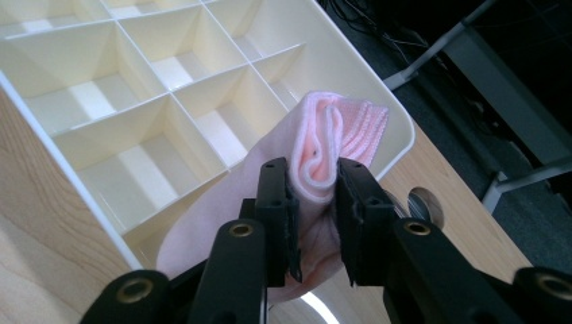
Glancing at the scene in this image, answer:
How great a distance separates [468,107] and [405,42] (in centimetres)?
49.9

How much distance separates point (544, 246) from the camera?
1319 mm

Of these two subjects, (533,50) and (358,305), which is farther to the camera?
(533,50)

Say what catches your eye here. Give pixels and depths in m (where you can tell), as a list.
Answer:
- box [127,101]
- folded cloth [324,155]: 0.093 m

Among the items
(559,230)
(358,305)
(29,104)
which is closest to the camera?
(29,104)

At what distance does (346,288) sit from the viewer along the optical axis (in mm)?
221

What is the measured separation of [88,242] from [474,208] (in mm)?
367

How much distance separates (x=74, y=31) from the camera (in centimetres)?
16.5

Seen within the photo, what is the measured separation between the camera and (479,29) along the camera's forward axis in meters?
1.24

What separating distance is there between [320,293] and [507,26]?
1453 mm

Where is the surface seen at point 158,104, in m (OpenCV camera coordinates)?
(-0.075, -0.034, 0.173)

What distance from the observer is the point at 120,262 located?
169mm

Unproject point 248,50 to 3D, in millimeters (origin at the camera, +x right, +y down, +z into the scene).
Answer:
(-34, -103, 271)

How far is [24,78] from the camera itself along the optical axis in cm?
16.7

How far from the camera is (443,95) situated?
61.23 inches

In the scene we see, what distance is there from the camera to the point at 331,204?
3.61 inches

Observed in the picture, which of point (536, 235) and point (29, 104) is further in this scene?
point (536, 235)

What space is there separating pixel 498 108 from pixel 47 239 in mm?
1600
